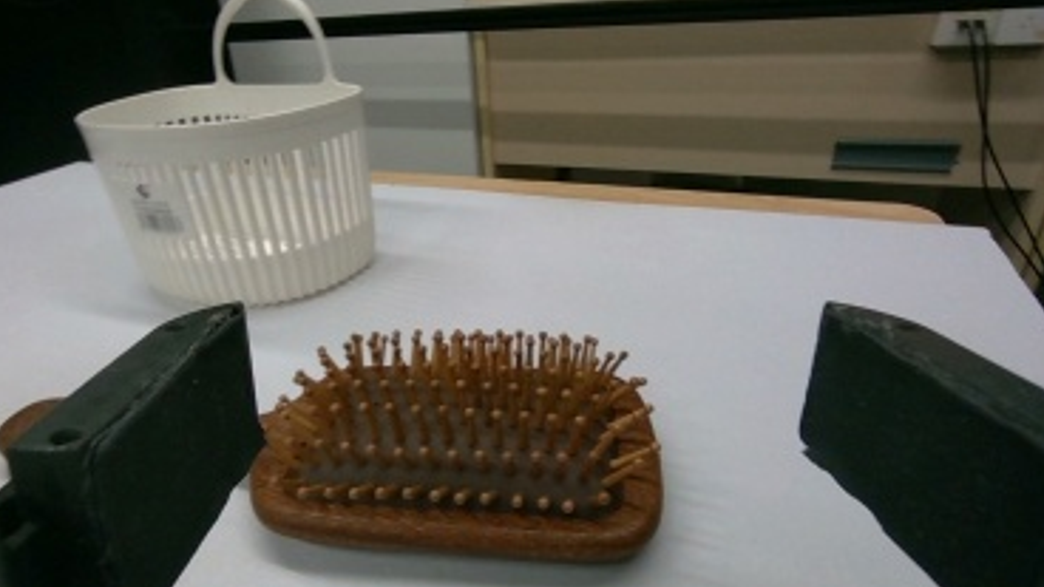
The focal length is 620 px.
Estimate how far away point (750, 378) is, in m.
0.248
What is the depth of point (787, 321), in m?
0.283
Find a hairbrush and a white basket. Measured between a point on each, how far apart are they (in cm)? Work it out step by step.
Hairbrush: at (466, 443), depth ≈ 18.7 cm
White basket: at (234, 168), depth ≈ 29.4 cm
Gap in the image plane ≈ 15.3 cm
Depth gap = 29.4 - 18.7 = 10.7 cm
Straight-line distance = √(gap in the image plane² + depth gap²) = √(15.3² + 10.7²) = 18.7 cm
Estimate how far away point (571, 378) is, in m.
0.201
